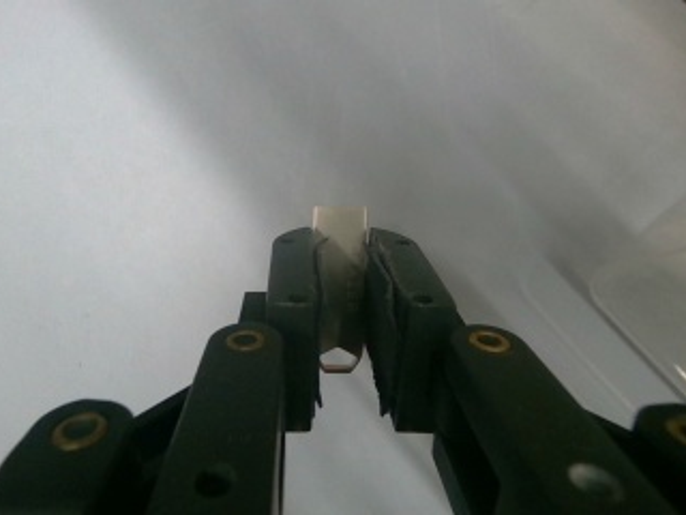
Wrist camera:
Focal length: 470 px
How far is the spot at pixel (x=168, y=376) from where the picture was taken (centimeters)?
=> Maybe 13.7cm.
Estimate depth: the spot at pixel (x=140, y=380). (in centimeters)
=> Its depth is about 13.7cm.
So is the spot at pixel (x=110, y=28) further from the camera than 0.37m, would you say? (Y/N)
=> N.
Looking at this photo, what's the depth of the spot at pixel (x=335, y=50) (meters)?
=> I'd estimate 0.156m.
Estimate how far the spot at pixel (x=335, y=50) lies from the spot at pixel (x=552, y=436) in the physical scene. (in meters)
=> Roughly 0.138m.
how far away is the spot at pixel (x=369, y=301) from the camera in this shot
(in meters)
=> About 0.099m.
